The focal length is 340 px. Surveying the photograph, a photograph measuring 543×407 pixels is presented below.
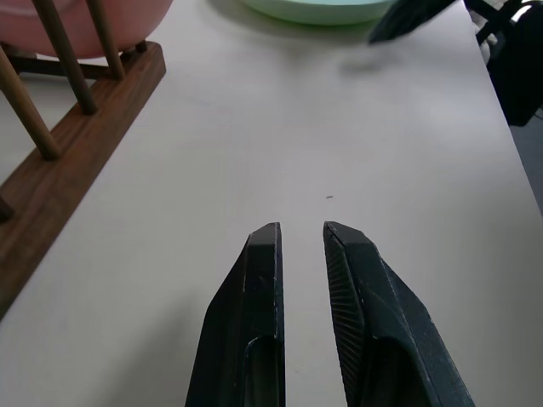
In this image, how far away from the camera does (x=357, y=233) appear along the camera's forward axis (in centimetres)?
8.4

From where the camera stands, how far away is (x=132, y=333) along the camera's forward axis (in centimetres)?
12.6

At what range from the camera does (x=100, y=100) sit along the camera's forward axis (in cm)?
18.8

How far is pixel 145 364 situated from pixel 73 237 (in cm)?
7.1

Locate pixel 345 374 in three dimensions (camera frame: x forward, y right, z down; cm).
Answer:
(7.4, 1.6, 3.8)

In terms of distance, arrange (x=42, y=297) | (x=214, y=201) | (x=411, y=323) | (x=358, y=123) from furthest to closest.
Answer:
(x=358, y=123) > (x=214, y=201) > (x=42, y=297) > (x=411, y=323)

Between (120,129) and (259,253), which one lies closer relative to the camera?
(259,253)

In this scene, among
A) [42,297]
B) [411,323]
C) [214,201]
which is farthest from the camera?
[214,201]

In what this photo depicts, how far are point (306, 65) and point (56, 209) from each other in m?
0.197

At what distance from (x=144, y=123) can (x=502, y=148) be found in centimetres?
22.9

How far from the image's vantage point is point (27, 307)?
0.131 m

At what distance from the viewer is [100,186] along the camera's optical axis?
0.173m

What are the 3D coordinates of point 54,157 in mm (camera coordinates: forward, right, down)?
(156, -102, -21)

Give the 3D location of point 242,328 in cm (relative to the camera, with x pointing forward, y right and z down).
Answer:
(6.0, -0.5, 2.2)

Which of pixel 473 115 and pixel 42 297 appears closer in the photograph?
pixel 42 297

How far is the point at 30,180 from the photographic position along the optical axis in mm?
147

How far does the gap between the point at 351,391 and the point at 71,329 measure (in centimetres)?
11.0

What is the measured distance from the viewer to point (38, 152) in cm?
15.8

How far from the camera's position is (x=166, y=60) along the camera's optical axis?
25.8 centimetres

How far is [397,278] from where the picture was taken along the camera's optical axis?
70 millimetres

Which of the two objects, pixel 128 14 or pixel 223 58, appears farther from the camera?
pixel 223 58

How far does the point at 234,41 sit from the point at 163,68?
7.1 centimetres
